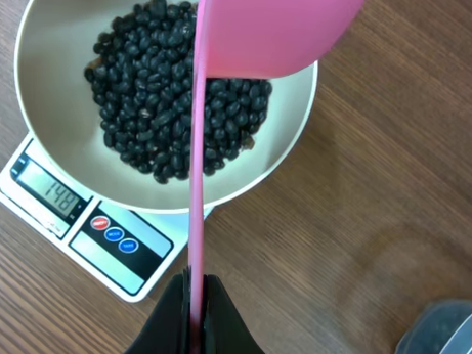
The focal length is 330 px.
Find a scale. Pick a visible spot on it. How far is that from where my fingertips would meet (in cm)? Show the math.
Where the fingertips would meet: pixel (195, 291), depth ≈ 9.5 cm
Scale: pixel (123, 242), depth ≈ 25.9 cm
Forward = object depth - fingertip depth = 25.9 - 9.5 = 16.4 cm
Right of the fingertips ≈ -5.7 cm
Down from the fingertips ≈ 2.3 cm
Total distance = √(forward² + right² + down²) = √(16.4² + (-5.7)² + 2.3²) = 17.5 cm
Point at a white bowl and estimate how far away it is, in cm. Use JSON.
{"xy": [71, 12], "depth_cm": 20.9}
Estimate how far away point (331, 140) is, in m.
0.283
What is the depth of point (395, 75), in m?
0.286
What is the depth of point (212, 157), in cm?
23.2
